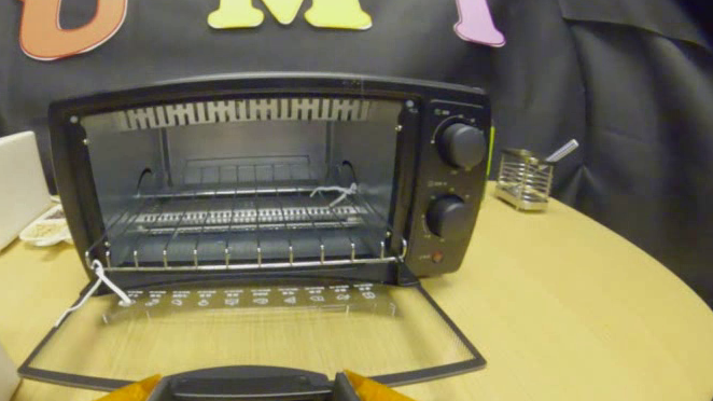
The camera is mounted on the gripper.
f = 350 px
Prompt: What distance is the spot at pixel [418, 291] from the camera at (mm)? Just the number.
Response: 297

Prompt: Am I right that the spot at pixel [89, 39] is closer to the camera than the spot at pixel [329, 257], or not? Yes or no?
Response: No

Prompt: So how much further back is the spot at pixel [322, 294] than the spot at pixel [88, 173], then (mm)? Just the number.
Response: 84

